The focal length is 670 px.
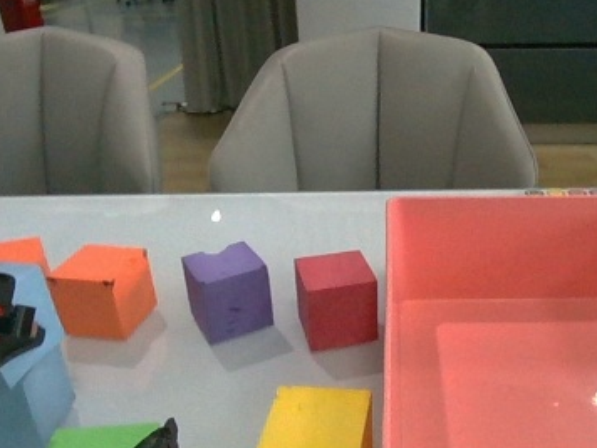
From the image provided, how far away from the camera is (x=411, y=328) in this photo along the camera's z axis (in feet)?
1.911

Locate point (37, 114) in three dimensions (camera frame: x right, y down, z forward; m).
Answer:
(-0.409, -0.170, 1.125)

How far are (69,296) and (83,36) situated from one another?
26.61 inches

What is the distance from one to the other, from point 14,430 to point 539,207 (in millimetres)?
447

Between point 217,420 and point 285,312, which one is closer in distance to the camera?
point 217,420

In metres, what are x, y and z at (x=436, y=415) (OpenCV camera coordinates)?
(0.102, 0.141, 0.477)

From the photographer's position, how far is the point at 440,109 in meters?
1.038

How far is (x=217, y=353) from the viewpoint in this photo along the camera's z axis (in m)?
0.578

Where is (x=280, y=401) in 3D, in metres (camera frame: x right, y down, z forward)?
(-0.011, 0.110, 0.411)

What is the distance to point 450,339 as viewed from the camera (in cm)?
56.1

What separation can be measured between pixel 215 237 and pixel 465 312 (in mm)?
323

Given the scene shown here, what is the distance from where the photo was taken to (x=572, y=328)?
1.838 ft

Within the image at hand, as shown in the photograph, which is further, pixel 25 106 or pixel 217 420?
pixel 25 106

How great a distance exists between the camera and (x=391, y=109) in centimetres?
107.4

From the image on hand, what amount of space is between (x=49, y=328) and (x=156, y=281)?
8.87 inches

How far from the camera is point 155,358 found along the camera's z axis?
578mm

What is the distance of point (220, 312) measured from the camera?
1.898ft

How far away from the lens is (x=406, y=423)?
1.552 feet

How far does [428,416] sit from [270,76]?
714mm

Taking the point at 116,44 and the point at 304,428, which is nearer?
the point at 304,428

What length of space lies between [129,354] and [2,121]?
683 mm

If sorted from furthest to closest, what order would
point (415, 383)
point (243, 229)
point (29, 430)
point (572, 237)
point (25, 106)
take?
point (25, 106) > point (243, 229) > point (572, 237) > point (415, 383) > point (29, 430)

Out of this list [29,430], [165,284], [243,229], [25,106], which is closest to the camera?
[29,430]
